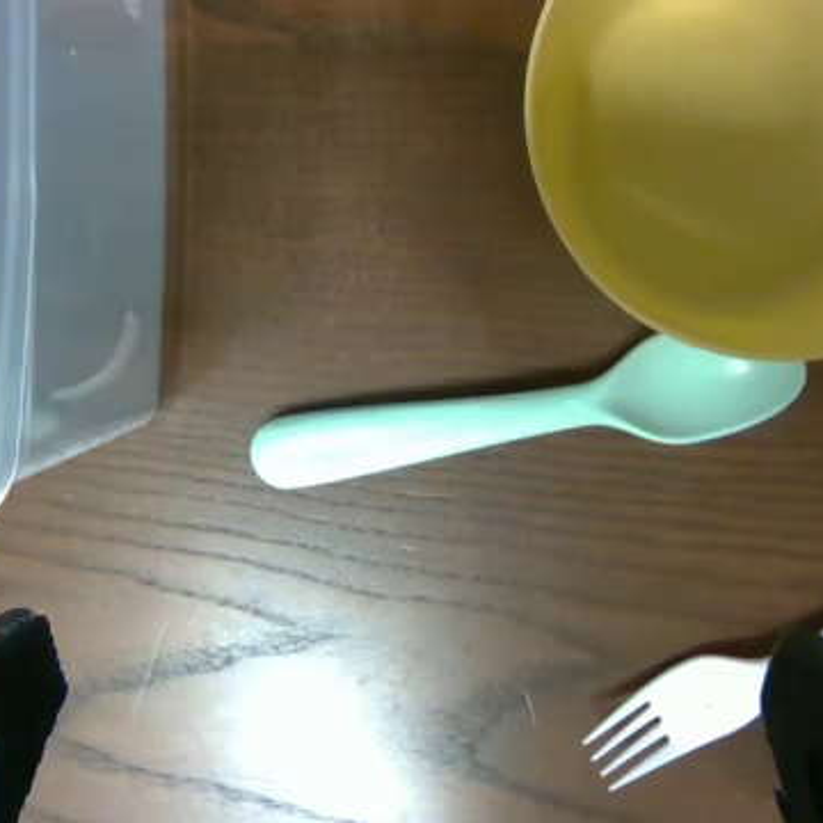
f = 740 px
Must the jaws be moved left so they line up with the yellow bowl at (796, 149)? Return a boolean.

False

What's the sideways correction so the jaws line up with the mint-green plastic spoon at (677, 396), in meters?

0.078 m to the right

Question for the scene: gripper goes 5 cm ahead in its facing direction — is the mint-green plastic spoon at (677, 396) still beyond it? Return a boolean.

True

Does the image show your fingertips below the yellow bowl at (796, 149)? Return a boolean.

True

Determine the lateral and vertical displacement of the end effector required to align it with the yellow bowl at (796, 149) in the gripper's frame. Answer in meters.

0.111 m to the right and 0.051 m up

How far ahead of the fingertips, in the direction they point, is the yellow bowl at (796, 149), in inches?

5.8 in

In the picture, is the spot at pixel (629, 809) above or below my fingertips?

Below

